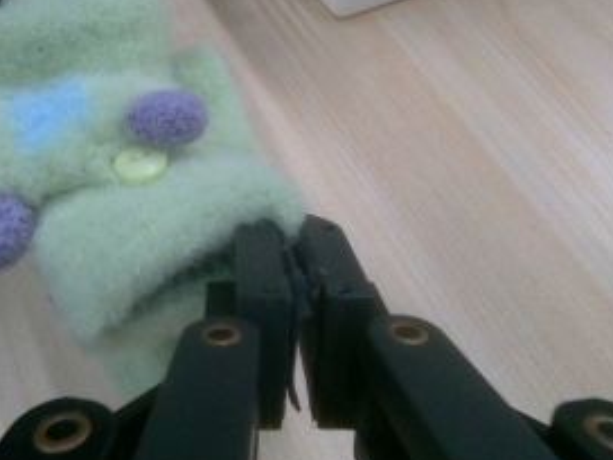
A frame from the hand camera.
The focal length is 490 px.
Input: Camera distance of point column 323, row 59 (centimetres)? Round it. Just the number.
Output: 19
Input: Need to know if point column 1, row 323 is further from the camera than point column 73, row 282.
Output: Yes
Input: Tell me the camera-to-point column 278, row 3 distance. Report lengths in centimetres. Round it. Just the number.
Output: 20
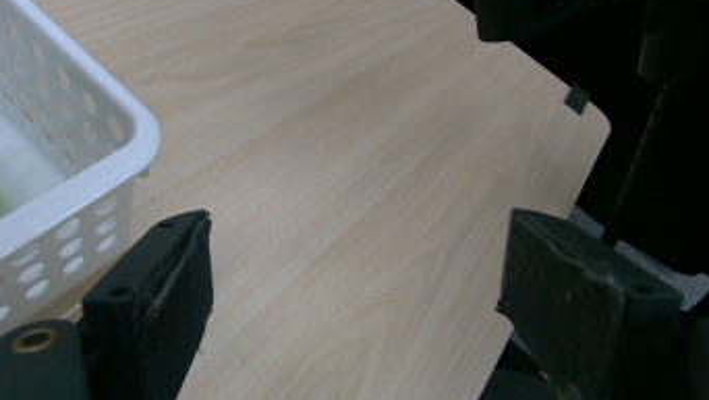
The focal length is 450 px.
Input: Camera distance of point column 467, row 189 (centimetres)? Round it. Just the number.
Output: 32
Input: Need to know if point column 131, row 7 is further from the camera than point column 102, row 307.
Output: Yes
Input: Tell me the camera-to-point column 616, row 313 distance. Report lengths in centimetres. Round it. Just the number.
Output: 7
